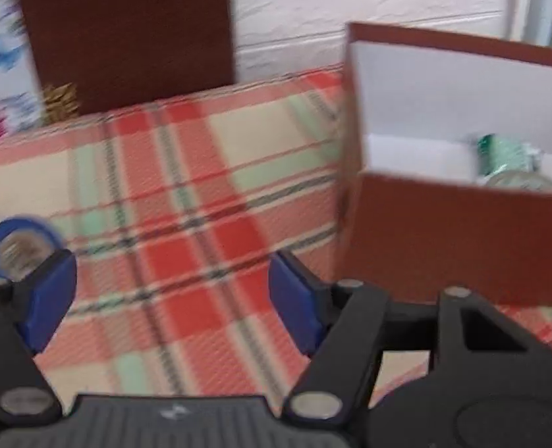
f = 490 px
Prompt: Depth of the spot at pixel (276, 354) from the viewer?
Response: 27.1 cm.

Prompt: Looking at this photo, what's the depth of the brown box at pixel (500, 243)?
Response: 24.8 cm.

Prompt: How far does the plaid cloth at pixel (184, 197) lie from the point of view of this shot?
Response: 35.6 cm.

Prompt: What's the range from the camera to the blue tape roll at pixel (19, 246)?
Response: 27.4 cm.

